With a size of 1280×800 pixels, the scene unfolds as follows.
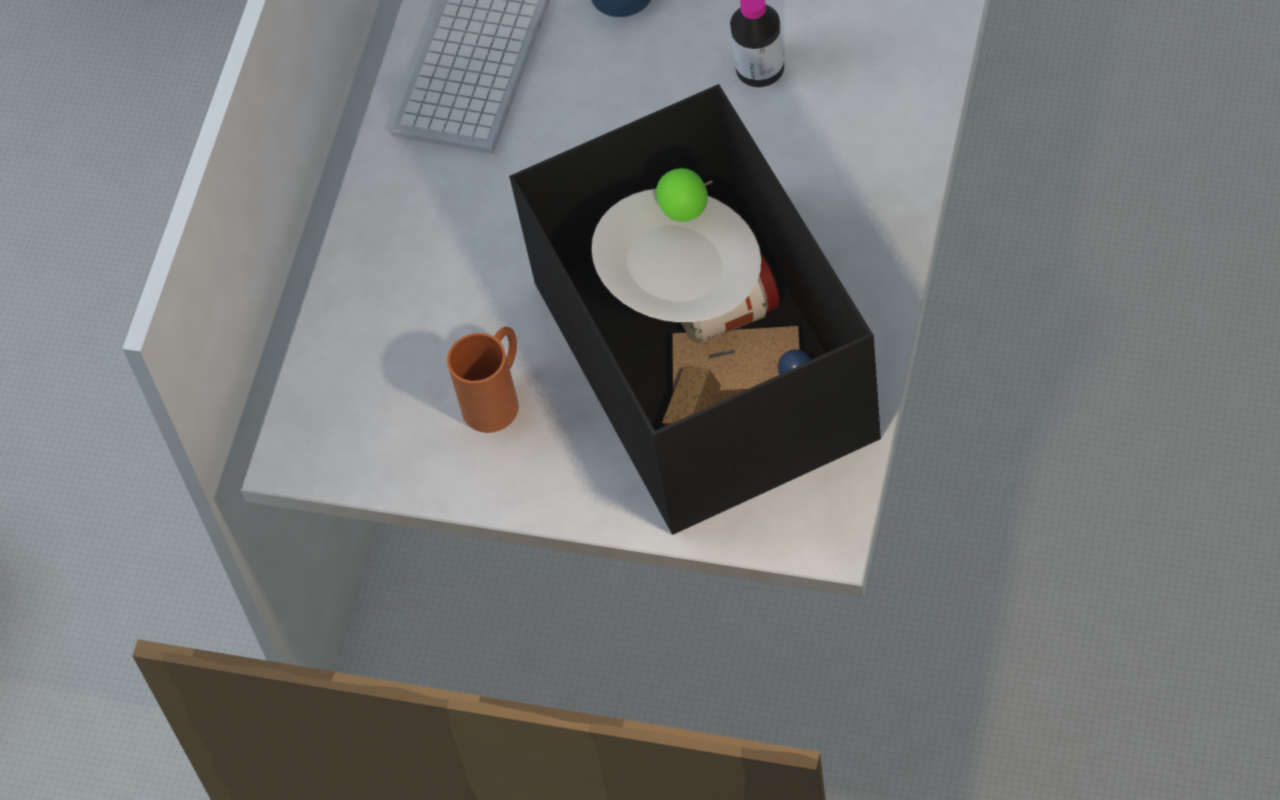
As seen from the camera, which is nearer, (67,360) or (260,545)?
(260,545)

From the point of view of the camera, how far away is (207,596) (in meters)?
4.212

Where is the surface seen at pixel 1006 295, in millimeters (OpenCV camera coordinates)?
(515, -147, 4331)

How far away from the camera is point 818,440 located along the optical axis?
11.156 ft

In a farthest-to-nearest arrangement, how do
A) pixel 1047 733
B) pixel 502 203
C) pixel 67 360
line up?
1. pixel 67 360
2. pixel 1047 733
3. pixel 502 203

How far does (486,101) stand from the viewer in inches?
147.37

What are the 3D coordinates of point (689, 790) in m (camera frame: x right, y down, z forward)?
(0.052, 0.411, 3.246)

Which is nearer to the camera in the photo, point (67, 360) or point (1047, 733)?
point (1047, 733)

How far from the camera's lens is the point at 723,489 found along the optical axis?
11.134 ft

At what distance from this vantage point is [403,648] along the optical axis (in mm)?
4141

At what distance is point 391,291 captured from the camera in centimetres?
363.1

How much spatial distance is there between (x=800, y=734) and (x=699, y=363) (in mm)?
737

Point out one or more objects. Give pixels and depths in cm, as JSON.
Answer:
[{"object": "keyboard", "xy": [469, 72], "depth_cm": 376.5}, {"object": "mug", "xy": [485, 379], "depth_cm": 342.5}]

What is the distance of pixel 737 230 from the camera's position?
136.05 inches

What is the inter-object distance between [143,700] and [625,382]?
1163 millimetres

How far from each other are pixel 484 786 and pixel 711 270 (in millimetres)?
622

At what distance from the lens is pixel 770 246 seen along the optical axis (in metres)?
3.559

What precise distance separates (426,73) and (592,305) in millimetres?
399
